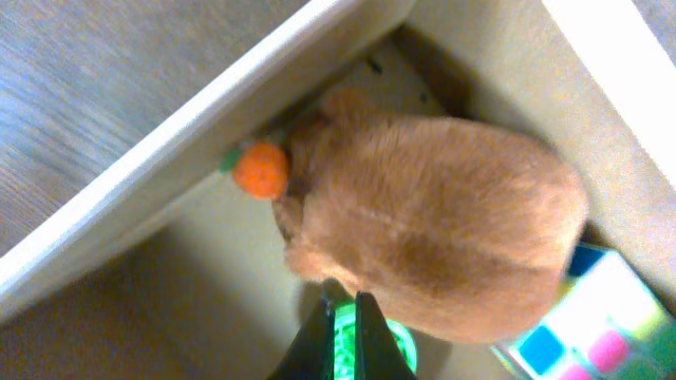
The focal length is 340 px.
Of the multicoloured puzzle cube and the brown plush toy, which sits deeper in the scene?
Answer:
The multicoloured puzzle cube.
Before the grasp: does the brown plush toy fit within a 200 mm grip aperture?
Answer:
Yes.
